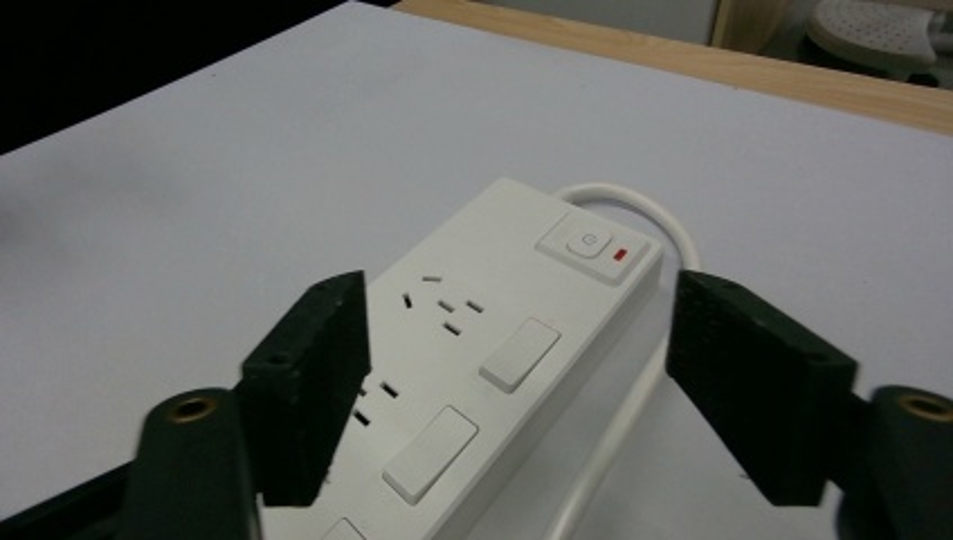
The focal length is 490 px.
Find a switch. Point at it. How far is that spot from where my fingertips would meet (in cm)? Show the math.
Where the fingertips would meet: pixel (514, 298), depth ≈ 11.2 cm
Switch: pixel (513, 358), depth ≈ 16.3 cm
Ahead = object depth - fingertip depth = 16.3 - 11.2 = 5.1 cm
Right of the fingertips ≈ 0.4 cm
Down from the fingertips ≈ 2.3 cm
Distance = sqrt(ahead^2 + right^2 + down^2) = sqrt(5.1^2 + 0.4^2 + 2.3^2) = 5.6 cm
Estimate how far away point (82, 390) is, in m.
0.207
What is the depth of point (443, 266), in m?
0.198
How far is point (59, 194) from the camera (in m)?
0.319
